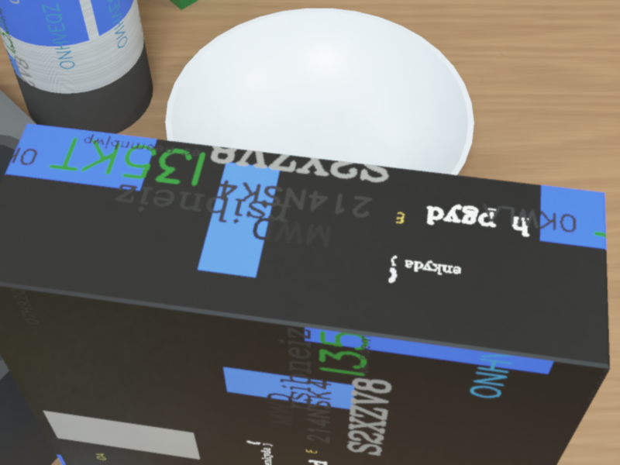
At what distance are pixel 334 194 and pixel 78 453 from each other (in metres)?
0.150

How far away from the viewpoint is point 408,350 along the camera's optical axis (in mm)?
246

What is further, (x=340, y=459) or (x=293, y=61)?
(x=293, y=61)

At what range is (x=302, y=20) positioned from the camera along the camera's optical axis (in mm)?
563

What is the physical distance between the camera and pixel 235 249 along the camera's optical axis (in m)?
0.257

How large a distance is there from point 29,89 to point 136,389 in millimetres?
290

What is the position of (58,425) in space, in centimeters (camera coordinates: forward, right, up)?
(32.6, -8.6, -6.6)

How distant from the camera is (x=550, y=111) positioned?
56.7 cm

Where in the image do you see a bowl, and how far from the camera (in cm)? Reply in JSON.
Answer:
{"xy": [325, 93], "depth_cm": 56.9}

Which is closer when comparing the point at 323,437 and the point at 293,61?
the point at 323,437

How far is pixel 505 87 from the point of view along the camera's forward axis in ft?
1.896

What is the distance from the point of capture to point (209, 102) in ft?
1.783

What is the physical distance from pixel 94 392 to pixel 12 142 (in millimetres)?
180

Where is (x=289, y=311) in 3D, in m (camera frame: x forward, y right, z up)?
(0.246, -0.005, -0.021)

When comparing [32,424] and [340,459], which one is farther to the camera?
[32,424]

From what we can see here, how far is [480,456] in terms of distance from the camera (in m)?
0.293

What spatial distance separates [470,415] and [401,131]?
11.78 inches

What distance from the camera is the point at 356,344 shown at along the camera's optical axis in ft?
0.811
